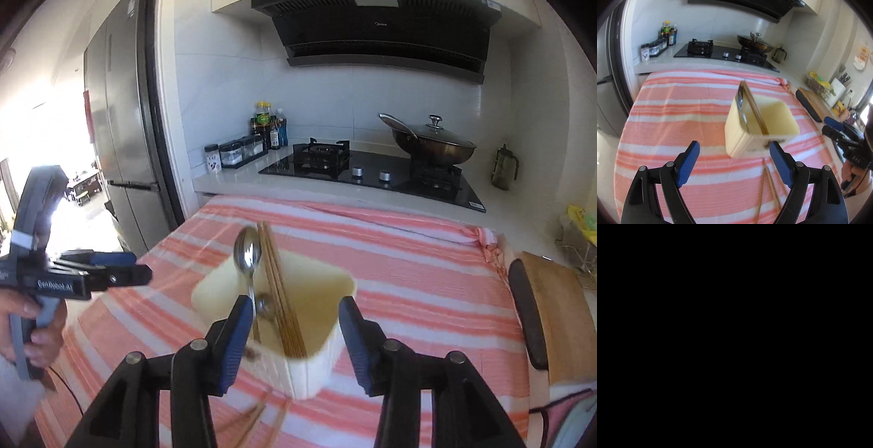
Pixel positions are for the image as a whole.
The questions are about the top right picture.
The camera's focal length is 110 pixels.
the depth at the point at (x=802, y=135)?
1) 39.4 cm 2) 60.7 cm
1
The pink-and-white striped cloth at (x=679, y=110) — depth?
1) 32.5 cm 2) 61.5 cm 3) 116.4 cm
1
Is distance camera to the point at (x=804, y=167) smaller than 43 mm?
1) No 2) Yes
1
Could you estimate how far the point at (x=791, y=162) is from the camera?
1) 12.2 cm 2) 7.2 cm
2
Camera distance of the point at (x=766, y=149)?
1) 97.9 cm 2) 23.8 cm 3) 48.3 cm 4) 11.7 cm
2
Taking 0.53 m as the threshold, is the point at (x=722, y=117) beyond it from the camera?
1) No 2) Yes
1
